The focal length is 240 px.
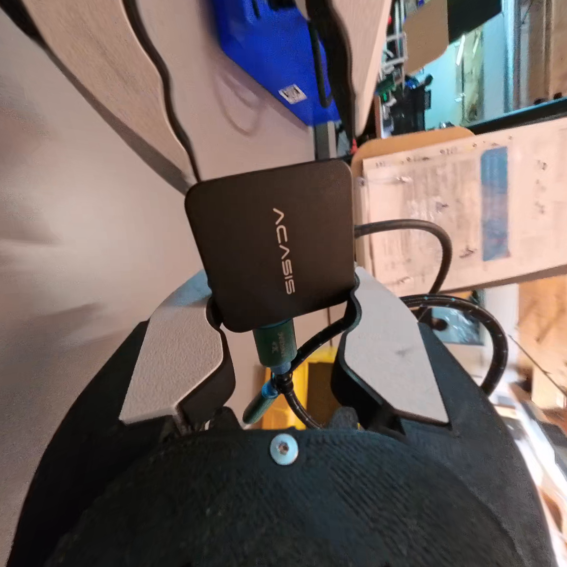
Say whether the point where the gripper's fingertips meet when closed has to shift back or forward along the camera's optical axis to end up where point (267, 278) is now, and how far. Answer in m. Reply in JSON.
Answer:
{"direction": "back", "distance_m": 0.049}

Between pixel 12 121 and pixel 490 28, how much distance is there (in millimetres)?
8056

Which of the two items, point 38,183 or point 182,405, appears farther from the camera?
point 38,183

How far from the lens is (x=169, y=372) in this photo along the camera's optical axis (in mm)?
70

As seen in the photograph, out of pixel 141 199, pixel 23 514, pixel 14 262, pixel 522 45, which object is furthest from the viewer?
pixel 522 45

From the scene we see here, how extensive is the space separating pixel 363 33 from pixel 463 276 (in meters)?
0.54

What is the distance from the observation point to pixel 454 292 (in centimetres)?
49.9

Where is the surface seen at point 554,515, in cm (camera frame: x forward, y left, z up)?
(438.1, -499.0, -426.6)

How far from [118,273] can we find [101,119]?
10.8 centimetres

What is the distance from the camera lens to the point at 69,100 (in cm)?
15.2

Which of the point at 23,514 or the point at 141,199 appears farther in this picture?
the point at 141,199

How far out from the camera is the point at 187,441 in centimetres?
5.1

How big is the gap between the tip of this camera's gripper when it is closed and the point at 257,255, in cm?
5.5

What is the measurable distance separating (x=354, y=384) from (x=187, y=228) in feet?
0.69

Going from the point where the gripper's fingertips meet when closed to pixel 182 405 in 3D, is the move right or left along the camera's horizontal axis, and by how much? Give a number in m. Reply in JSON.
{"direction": "left", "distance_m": 0.026}

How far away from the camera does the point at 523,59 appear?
185.32 inches

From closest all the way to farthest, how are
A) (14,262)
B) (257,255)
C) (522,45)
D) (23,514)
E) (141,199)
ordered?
(23,514) < (257,255) < (14,262) < (141,199) < (522,45)

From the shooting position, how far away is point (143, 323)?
8.7cm

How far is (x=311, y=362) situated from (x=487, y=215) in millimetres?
448

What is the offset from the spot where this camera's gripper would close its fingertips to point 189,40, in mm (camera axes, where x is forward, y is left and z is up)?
(92, 93, 234)

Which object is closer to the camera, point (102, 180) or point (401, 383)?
point (401, 383)

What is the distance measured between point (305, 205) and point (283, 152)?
36.5 centimetres

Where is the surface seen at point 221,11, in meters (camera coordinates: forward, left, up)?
(0.263, 0.068, 0.301)

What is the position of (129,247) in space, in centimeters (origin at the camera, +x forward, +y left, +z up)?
(18.1, 11.7, 2.7)

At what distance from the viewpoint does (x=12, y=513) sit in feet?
0.41

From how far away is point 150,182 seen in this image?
7.74 inches

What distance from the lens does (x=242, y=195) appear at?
8.1cm
